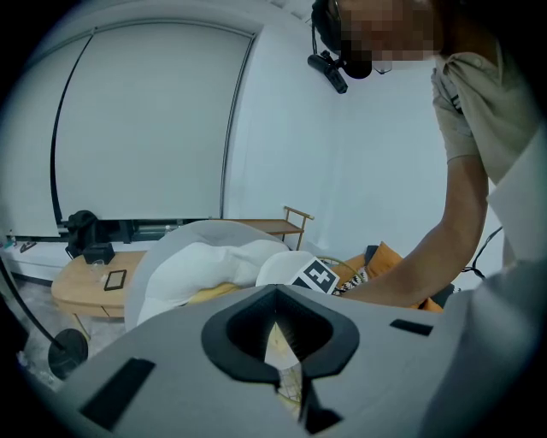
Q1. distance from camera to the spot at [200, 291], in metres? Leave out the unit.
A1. 0.393

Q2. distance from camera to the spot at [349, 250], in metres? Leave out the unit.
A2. 1.201

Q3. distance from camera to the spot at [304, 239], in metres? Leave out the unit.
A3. 1.498

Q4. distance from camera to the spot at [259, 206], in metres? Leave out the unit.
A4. 1.105

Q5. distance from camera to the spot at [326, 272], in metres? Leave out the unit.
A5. 0.220

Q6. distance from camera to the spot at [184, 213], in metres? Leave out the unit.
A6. 0.971

